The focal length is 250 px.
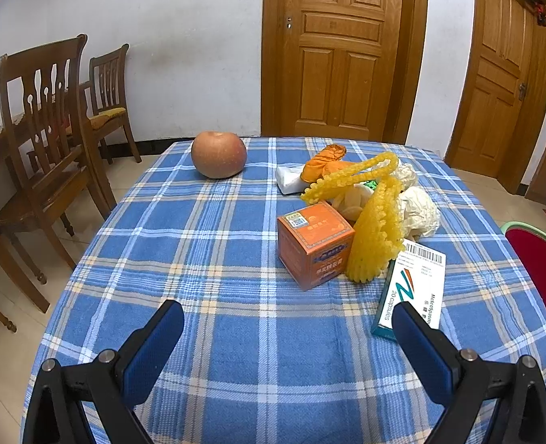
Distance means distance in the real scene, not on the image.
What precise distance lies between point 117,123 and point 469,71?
7.805 feet

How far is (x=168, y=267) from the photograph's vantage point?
21.7cm

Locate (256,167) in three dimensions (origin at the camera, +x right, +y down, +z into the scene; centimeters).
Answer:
(-2.5, -8.1, 36.2)

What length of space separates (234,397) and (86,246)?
1318 millimetres

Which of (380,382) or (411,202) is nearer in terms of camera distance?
(380,382)

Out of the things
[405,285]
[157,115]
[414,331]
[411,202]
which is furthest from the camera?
[157,115]

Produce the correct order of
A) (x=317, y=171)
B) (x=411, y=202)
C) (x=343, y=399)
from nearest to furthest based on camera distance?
(x=343, y=399) < (x=411, y=202) < (x=317, y=171)

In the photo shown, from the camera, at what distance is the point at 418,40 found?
1.000m

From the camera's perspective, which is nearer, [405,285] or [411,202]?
[405,285]

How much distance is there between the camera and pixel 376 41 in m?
1.231

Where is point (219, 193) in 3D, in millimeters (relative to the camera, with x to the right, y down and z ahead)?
(-68, -36, 309)

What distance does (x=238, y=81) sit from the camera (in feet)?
4.506

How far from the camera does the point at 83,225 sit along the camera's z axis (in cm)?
116.9

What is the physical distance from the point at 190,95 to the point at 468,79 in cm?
188.2

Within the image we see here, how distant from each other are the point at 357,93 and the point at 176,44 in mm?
1273

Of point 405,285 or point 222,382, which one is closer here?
point 222,382

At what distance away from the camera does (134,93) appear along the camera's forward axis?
4.693ft

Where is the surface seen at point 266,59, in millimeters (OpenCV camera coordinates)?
(-53, -977, 1268)

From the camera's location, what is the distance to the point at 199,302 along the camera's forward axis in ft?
0.621

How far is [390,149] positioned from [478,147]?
194.7 centimetres

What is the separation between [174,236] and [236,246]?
0.231 ft

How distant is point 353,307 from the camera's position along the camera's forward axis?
18.3cm

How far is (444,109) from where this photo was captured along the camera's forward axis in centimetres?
124.1
